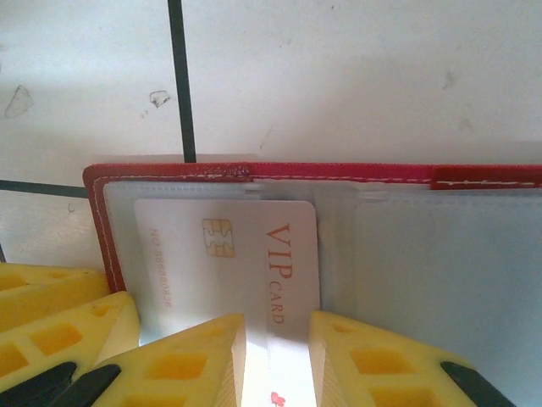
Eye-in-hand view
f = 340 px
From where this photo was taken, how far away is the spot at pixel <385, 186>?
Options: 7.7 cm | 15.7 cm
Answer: 7.7 cm
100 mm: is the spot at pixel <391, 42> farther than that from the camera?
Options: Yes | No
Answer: No
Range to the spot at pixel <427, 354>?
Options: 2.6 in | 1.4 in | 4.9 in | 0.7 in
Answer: 2.6 in
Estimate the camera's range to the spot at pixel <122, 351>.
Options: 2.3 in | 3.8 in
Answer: 3.8 in
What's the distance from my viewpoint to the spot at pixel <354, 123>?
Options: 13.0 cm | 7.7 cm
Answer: 7.7 cm
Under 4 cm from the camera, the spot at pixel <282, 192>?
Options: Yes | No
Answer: No
